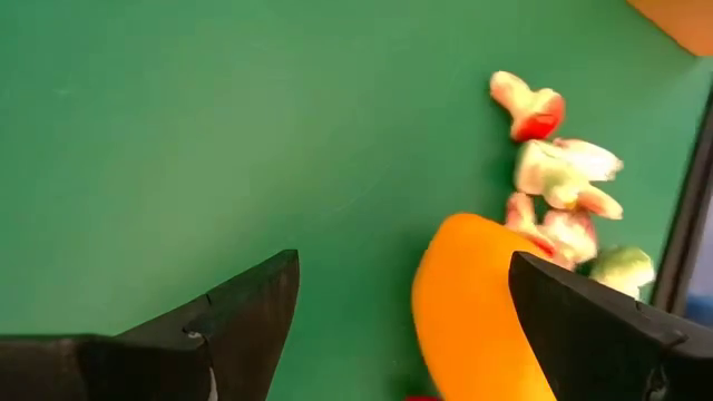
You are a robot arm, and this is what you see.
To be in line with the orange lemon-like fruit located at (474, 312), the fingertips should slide 26 millimeters to the right.
